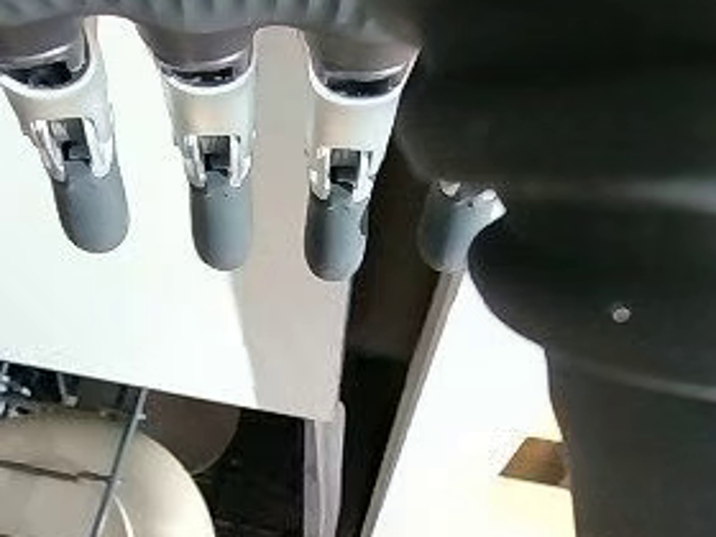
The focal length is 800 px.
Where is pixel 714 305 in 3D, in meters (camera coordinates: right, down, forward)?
(0.021, 0.003, 0.052)

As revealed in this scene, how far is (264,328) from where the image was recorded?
268mm

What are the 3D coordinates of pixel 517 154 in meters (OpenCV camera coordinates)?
(0.010, -0.007, 0.057)

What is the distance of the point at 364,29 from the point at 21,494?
32.4 cm

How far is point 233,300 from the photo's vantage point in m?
0.256

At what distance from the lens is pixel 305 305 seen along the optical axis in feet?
0.837

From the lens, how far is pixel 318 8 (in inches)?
3.52

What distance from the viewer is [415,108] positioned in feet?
0.217

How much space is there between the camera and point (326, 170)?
0.532ft

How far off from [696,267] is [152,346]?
0.834 ft

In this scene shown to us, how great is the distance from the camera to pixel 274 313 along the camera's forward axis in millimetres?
261

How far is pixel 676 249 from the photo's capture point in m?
0.052

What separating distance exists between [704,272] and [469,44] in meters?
0.021

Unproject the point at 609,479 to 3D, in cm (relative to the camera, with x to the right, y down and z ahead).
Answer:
(2.0, 1.7, 6.4)

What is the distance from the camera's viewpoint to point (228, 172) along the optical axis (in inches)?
6.50
